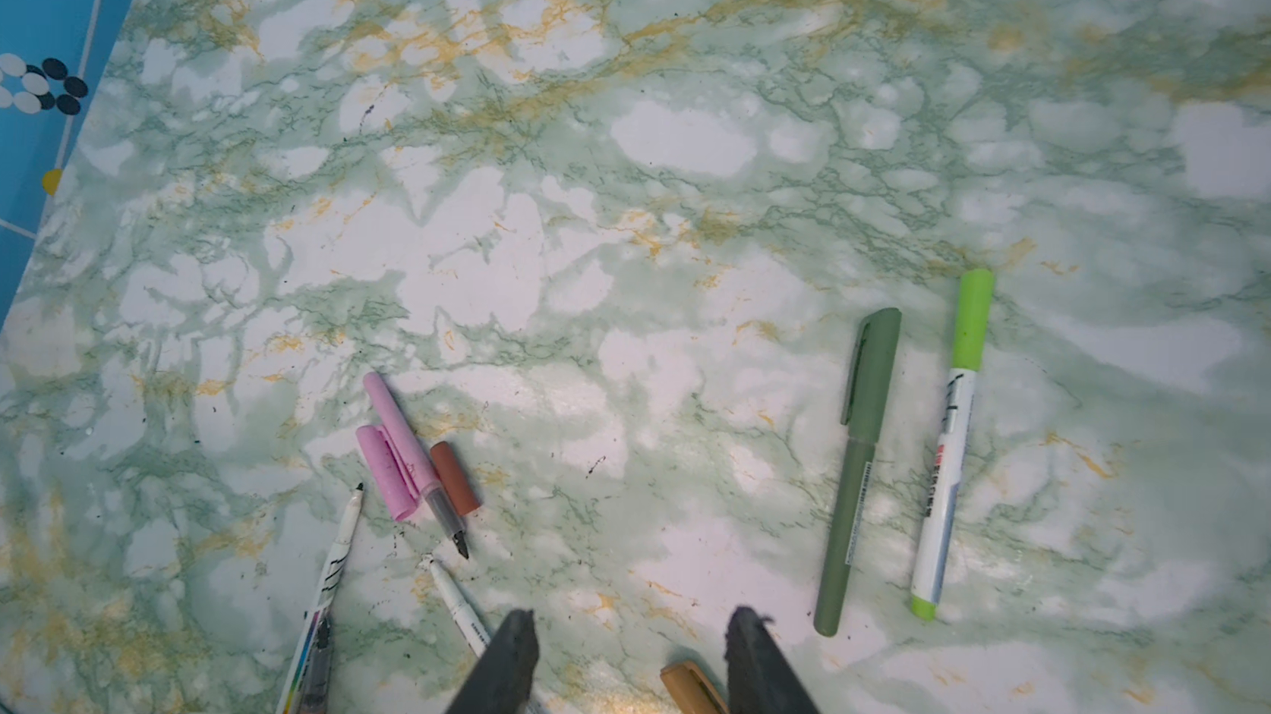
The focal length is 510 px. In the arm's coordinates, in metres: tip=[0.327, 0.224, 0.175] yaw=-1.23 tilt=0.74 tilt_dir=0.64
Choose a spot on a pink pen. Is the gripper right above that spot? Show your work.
Pink pen: pixel (411, 486)
Going straight down, the gripper lands at: (708, 535)
Offset right in the image ≈ -0.168 m
Offset up in the image ≈ 0.021 m
Image right, in the arm's axes = (cos(yaw), sin(yaw)) = (cos(-1.23), sin(-1.23)) = (0.334, -0.942)
Image up, in the arm's axes = (-sin(yaw), cos(yaw)) = (0.942, 0.334)
Move = offset right × image right + offset up × image up = -0.168 × (0.334, -0.942) + 0.021 × (0.942, 0.334) = (-0.036, 0.165) m
Goal = tip + move = (0.327, 0.224) + (-0.036, 0.165) = (0.291, 0.389) m
Length of the move = √((-0.036)² + 0.165²) = 0.169 m
Lined up (within 0.02 m)? 0.169 ≥ 0.02, so no
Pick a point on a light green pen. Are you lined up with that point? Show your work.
Light green pen: pixel (977, 284)
Going straight down, the gripper lands at: (708, 535)
Offset right in the image ≈ 0.122 m
Offset up in the image ≈ 0.102 m
Image right, in the arm's axes = (cos(yaw), sin(yaw)) = (cos(-1.23), sin(-1.23)) = (0.334, -0.942)
Image up, in the arm's axes = (-sin(yaw), cos(yaw)) = (0.942, 0.334)
Move = offset right × image right + offset up × image up = 0.122 × (0.334, -0.942) + 0.102 × (0.942, 0.334) = (0.137, -0.081) m
Goal = tip + move = (0.327, 0.224) + (0.137, -0.081) = (0.464, 0.143) m
Length of the move = √(0.137² + (-0.081)²) = 0.159 m
Lined up (within 0.02 m)? 0.159 ≥ 0.02, so no
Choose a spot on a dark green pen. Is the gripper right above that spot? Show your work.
Dark green pen: pixel (876, 341)
Going straight down, the gripper lands at: (708, 535)
Offset right in the image ≈ 0.081 m
Offset up in the image ≈ 0.082 m
Image right, in the arm's axes = (cos(yaw), sin(yaw)) = (cos(-1.23), sin(-1.23)) = (0.334, -0.942)
Image up, in the arm's axes = (-sin(yaw), cos(yaw)) = (0.942, 0.334)
Move = offset right × image right + offset up × image up = 0.081 × (0.334, -0.942) + 0.082 × (0.942, 0.334) = (0.104, -0.049) m
Goal = tip + move = (0.327, 0.224) + (0.104, -0.049) = (0.431, 0.175) m
Length of the move = √(0.104² + (-0.049)²) = 0.115 m
Lined up (within 0.02 m)? 0.115 ≥ 0.02, so no
